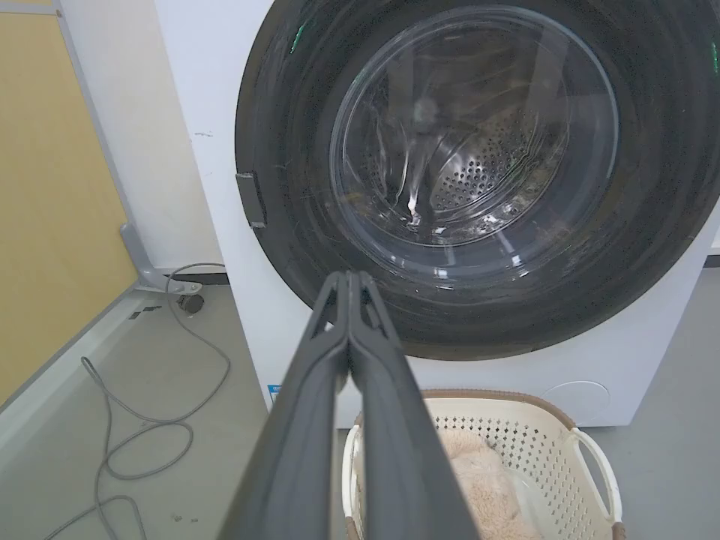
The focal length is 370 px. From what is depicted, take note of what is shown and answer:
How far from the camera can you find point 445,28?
344 mm

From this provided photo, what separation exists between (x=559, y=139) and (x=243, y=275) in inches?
16.59

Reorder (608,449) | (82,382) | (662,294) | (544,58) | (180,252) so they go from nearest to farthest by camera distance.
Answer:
(544,58) < (662,294) < (608,449) < (82,382) < (180,252)

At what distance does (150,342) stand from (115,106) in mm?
606

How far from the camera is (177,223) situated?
1.048 m

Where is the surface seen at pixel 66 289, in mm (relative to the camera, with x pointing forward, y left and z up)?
(834, 687, -47)

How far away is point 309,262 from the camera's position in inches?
17.41

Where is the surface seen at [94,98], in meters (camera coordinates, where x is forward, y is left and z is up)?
(0.877, 0.666, 0.429)

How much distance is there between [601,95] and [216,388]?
32.45 inches

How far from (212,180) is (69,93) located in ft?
2.352

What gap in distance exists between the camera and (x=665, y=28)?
0.295m

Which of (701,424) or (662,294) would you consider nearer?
(662,294)

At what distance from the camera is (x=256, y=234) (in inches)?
16.50

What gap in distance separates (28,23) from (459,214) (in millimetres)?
966

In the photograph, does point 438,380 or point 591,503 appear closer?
point 591,503

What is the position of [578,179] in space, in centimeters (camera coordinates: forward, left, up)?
(42.4, -25.3, 10.5)

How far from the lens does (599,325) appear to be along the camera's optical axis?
0.496 meters

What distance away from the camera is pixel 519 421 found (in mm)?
541

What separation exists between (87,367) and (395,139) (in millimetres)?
917

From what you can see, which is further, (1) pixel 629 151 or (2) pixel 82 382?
(2) pixel 82 382

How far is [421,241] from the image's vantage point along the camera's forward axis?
1.612 feet

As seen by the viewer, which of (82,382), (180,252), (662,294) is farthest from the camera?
(180,252)

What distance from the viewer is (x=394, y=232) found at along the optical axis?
0.483 metres
